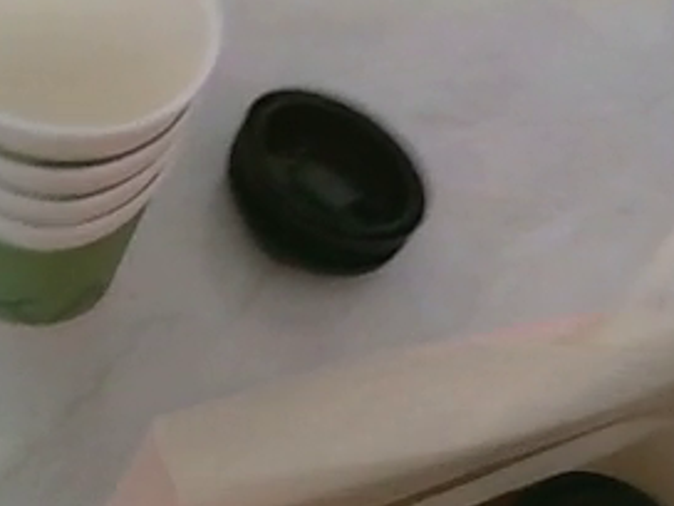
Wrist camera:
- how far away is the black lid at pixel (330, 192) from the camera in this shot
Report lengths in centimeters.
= 44.1
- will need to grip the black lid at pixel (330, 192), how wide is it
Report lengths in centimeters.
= 8.4
